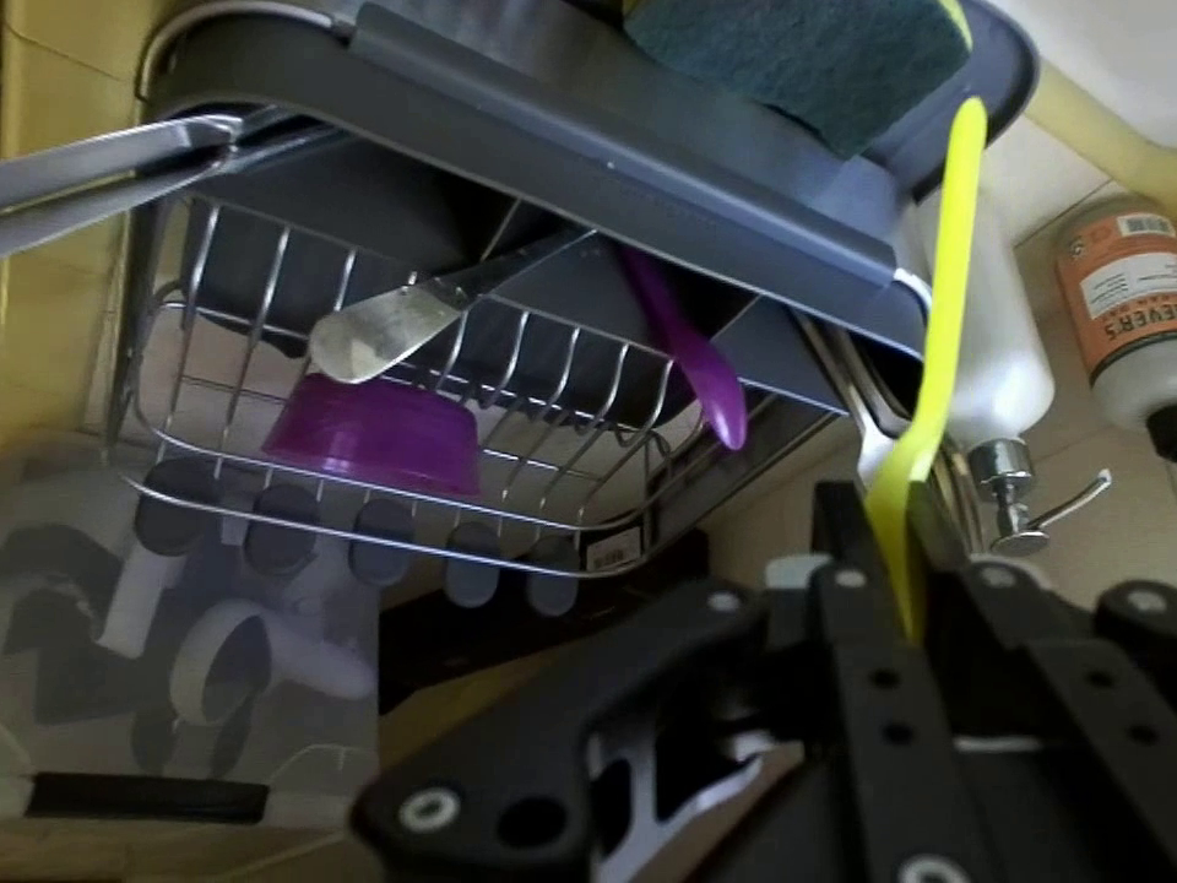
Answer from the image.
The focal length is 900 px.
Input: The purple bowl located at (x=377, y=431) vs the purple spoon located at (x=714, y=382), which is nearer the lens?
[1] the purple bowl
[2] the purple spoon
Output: 2
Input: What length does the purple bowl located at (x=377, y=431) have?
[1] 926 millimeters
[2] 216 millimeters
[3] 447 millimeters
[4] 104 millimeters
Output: 4
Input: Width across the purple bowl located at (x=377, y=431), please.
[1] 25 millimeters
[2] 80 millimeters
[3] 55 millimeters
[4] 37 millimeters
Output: 3
